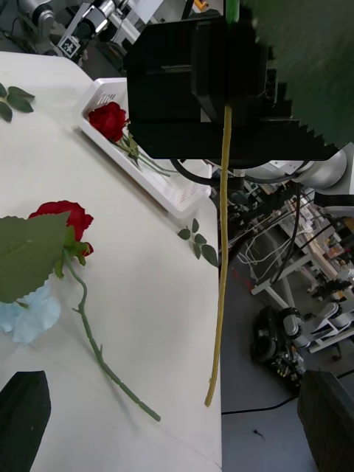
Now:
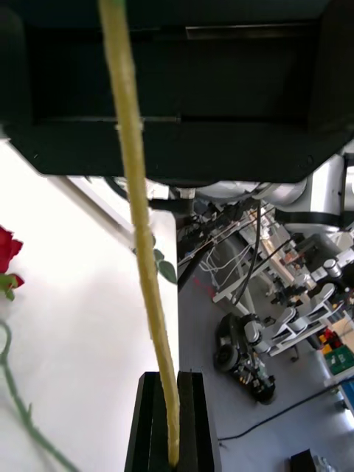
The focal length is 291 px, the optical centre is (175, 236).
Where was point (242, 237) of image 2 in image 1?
[283, 231]
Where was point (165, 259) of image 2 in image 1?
[207, 243]
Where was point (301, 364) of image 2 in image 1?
[343, 364]
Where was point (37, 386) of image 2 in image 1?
[105, 333]
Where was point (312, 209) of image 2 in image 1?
[350, 191]
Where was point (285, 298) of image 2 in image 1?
[327, 293]
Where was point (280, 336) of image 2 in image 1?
[321, 331]
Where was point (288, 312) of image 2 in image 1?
[330, 307]
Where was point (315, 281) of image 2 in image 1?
out of view
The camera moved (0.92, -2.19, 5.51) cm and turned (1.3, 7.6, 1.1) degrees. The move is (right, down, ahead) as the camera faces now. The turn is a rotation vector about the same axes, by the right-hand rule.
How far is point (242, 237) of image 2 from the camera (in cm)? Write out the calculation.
Match in image 1: (283, 231)
Lens distortion: small
With the camera's turn undone = (283, 231) rotated by (-1.3, -7.6, -1.1) degrees = (241, 236)
Parallax in x = 241 - 242 = -1 px, too small to triangulate
Depth by eye ≈ 477.1 cm
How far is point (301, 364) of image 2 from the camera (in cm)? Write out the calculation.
Match in image 1: (343, 364)
Lens distortion: small
With the camera's turn undone = (343, 364) rotated by (-1.3, -7.6, -1.1) degrees = (299, 361)
Parallax in y = 361 - 364 = -3 px, too small to triangulate
Depth by eye ≈ 370.6 cm
